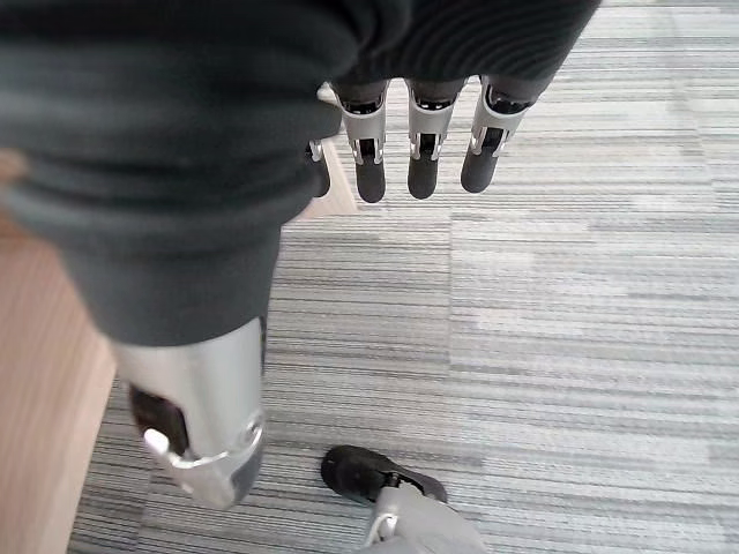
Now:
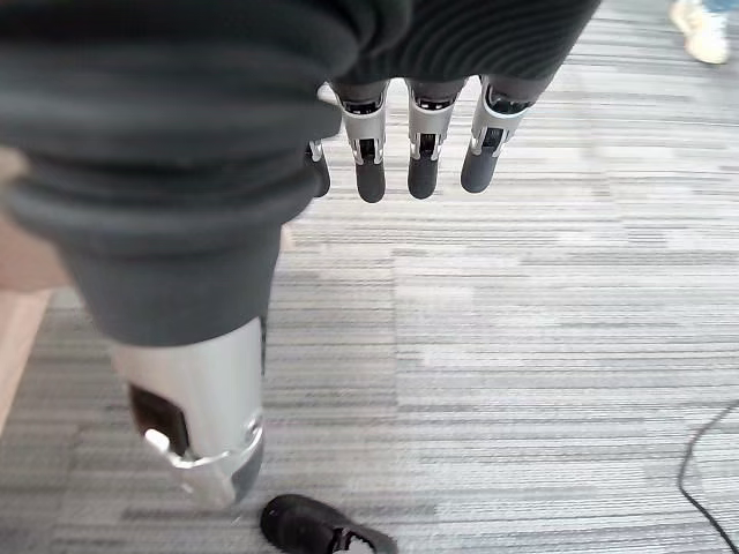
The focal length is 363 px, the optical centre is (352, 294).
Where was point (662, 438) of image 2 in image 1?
[733, 418]
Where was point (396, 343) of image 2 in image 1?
[451, 305]
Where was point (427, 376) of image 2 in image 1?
[481, 339]
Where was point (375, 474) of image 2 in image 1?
[425, 426]
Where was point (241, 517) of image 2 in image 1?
[303, 450]
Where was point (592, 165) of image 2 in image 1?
[683, 122]
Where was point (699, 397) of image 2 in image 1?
out of view
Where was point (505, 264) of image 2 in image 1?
[572, 230]
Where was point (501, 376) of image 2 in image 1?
[559, 343]
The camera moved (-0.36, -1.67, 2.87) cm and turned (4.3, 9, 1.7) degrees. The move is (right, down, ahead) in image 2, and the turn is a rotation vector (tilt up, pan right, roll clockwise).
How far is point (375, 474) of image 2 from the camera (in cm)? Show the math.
Same point in image 1: (425, 426)
Lens distortion: small
Corrected for the turn = (425, 426) rotated by (-4.3, -9, -1.7) degrees = (373, 453)
Disparity in y = 453 − 474 = -21 px
Pixels from centre = 453 − 294 = 159 px
Depth = (focal length × move down − pixels from centre × move ahead) / disparity = (363 × (-1.67) − 159 × 2.87) / (-21) = (-606.21 − 456.33) / (-21) = -1062.54 / (-21) = 50.6 cm
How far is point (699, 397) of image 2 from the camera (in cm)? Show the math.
Same point in image 1: out of view, so can't triangulate
Estimated depth ≈ 55.6 cm
